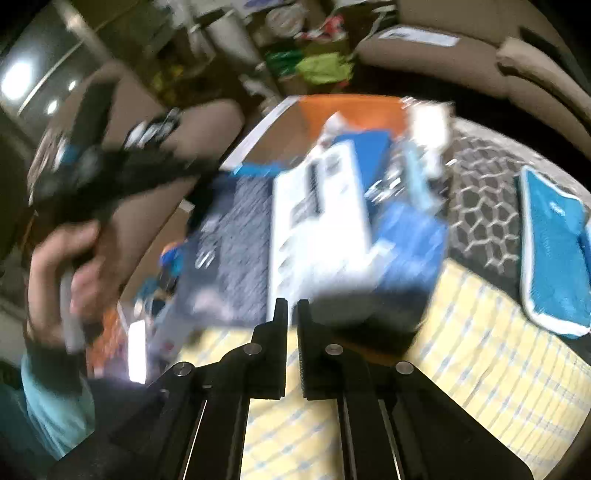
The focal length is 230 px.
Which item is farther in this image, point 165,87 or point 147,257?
point 165,87

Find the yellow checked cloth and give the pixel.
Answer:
[480,369]

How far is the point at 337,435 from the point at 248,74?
150.0cm

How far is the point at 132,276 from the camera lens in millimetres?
576

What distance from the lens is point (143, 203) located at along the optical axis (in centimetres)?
55.6

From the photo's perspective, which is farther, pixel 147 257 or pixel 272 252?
pixel 147 257

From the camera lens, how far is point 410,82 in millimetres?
632

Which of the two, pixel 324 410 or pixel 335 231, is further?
pixel 324 410

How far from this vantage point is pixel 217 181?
0.240m

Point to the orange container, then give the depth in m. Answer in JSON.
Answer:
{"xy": [351, 109], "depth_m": 0.283}

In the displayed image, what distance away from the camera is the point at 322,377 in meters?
0.070

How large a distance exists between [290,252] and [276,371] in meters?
0.113

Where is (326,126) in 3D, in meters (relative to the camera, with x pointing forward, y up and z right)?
(0.325, 0.191, 0.058)

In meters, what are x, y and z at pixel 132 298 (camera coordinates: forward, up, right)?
(0.591, -0.170, -0.508)

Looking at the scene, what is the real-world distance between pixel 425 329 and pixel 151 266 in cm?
71.0

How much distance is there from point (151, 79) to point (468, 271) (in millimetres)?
1434

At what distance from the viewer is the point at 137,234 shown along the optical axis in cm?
56.3

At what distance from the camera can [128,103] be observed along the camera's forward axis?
27.07 inches

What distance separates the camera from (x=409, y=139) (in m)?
0.199
